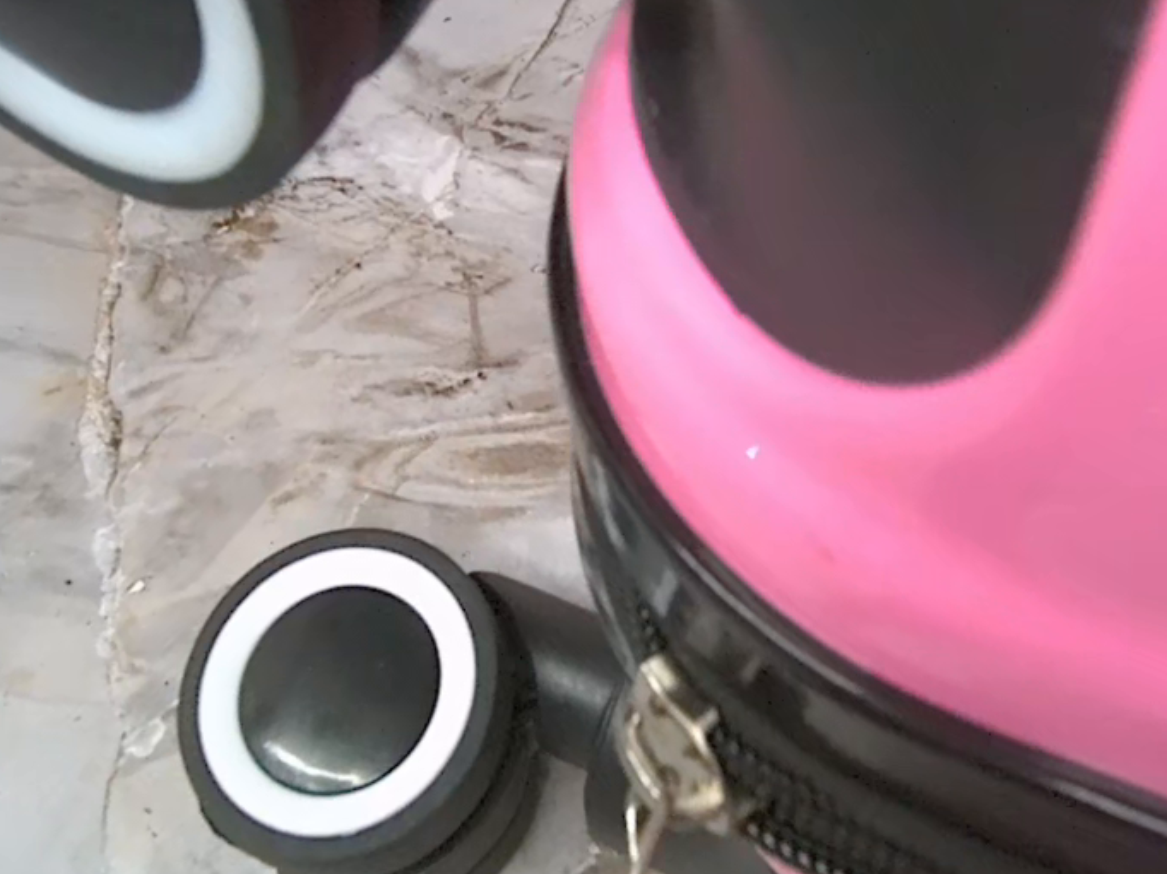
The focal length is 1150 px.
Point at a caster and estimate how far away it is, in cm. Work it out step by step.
Position in the image: (358, 681)
Opposite edges: (212, 613), (525, 829)
Span in pixels = sqrt((525 - 212)^2 + (829 - 613)^2) = 380 px
Real span ≈ 6.5 cm
Depth = focal length * real span / span in pixels = 1150 * 6.5 / 380 = 19.7 cm
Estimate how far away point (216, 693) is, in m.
0.192
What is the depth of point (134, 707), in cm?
24.2
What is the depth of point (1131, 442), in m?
0.063
